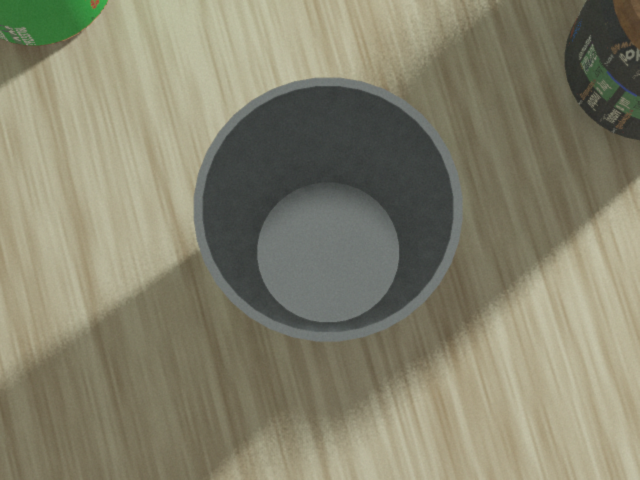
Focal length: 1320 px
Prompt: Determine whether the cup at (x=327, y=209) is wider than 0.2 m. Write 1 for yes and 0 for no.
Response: 0

